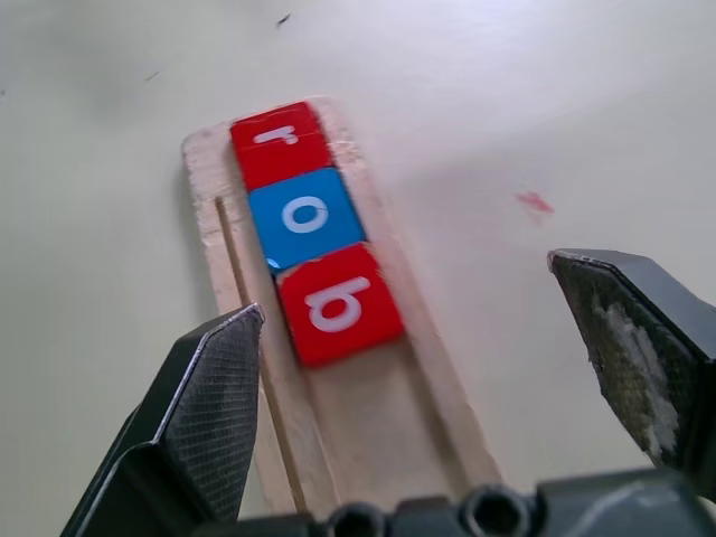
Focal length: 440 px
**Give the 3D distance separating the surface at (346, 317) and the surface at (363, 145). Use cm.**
approx. 7.1 cm

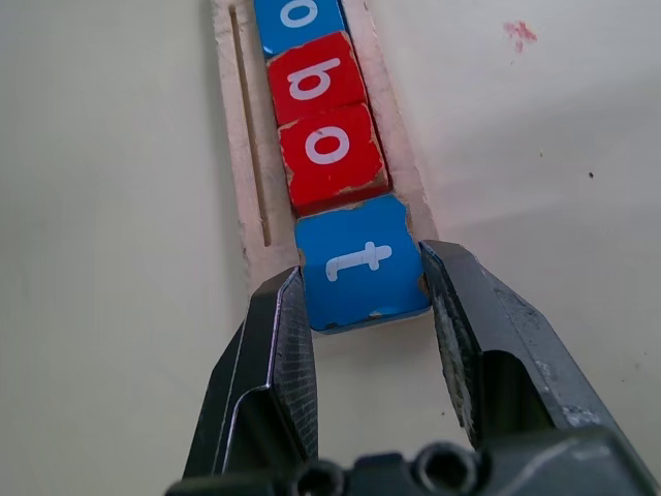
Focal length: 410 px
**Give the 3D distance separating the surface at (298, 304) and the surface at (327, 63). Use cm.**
approx. 8.7 cm

